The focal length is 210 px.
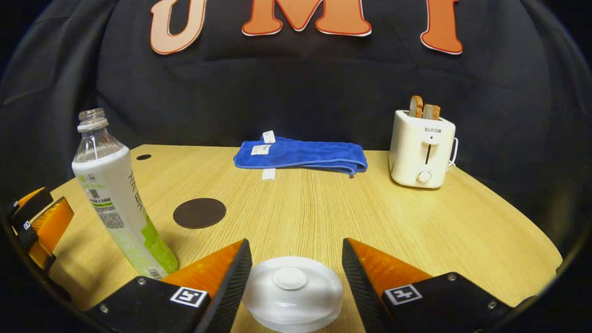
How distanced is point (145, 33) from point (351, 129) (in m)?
0.99

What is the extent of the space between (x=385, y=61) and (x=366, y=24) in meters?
0.15

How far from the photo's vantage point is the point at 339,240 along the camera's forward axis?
29.9 cm

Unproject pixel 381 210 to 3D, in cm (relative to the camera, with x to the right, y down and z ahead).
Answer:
(16.5, 9.8, 37.2)

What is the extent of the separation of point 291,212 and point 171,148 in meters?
0.68

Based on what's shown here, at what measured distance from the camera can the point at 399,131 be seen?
45.9 centimetres

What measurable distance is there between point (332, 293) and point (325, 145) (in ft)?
1.87

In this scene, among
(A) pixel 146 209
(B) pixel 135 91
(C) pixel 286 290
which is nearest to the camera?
(C) pixel 286 290

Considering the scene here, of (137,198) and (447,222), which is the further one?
(447,222)

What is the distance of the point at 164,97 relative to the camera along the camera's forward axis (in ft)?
2.23

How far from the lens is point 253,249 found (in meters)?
0.28

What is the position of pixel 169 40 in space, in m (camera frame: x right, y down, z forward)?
(-0.495, -0.545, 0.550)

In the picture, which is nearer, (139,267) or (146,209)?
(139,267)

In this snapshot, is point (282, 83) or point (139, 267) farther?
point (282, 83)

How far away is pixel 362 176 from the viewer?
52.9 cm

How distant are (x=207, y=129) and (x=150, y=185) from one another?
37.3 centimetres

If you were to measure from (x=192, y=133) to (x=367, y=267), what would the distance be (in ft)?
2.71

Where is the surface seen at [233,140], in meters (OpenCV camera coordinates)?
(-0.236, -0.108, 0.761)

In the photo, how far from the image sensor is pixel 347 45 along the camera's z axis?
1.701 feet

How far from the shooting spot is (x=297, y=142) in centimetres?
71.2

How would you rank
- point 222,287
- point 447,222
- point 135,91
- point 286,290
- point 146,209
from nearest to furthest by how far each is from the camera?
point 222,287 < point 286,290 < point 447,222 < point 146,209 < point 135,91

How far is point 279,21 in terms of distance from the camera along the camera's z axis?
492mm

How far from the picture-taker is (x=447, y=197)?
1.268 ft
